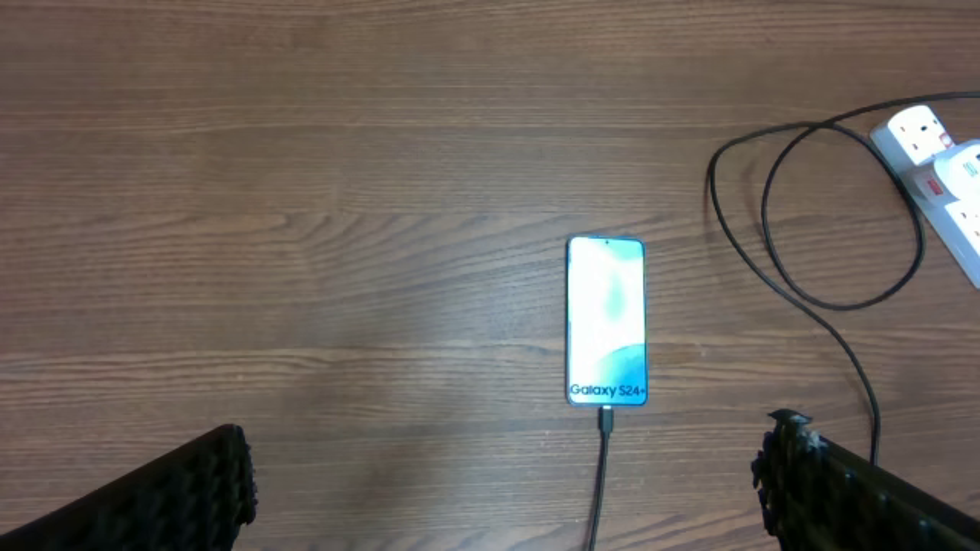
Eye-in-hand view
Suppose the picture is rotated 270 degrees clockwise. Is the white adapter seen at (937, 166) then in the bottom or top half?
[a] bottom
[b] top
b
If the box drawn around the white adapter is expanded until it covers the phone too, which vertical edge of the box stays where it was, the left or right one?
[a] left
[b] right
b
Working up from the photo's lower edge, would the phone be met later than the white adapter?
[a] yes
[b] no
b
